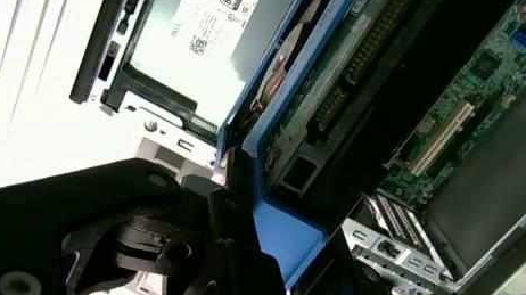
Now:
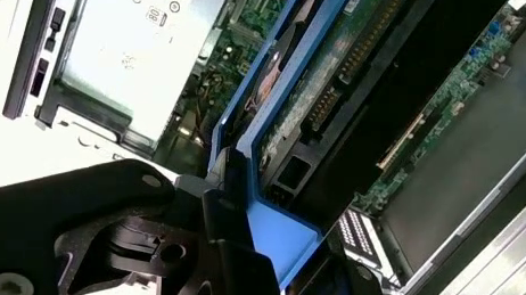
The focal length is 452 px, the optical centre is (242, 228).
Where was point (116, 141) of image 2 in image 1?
[182, 127]
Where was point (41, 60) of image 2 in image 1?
[112, 43]
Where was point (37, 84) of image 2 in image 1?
[106, 68]
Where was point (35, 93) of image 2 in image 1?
[104, 77]
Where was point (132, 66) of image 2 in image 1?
[202, 51]
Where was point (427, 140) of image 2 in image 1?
[476, 134]
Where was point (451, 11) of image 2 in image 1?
moved
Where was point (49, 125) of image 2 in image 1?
[116, 110]
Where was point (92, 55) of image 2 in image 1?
[163, 39]
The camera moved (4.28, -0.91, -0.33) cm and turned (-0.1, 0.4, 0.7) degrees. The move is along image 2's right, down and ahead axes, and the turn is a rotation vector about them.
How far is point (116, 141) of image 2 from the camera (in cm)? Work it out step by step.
Same point in image 1: (182, 127)
Lens distortion: small
With the camera's turn undone = (182, 127) rotated by (0.1, -0.4, -0.7) degrees = (178, 127)
Parallax in x = 178 − 116 = 62 px
Pixels from centre = 178 − 242 = -64 px
Depth = (focal length × move right − pixels from centre × move ahead) / parallax = (452 × 4.28 − (-64) × (-0.33)) / 62 = (1934.56 − 21.12) / 62 = 1913.44 / 62 = 30.9 cm
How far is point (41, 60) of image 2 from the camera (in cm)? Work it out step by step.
Same point in image 1: (112, 43)
Lens distortion: small
With the camera's turn undone = (112, 43) rotated by (0.1, -0.4, -0.7) degrees = (106, 43)
Parallax in x = 106 − 41 = 65 px
Pixels from centre = 106 − 242 = -136 px
Depth = (focal length × move right − pixels from centre × move ahead) / parallax = (452 × 4.28 − (-136) × (-0.33)) / 65 = (1934.56 − 44.88) / 65 = 1889.68 / 65 = 29.1 cm
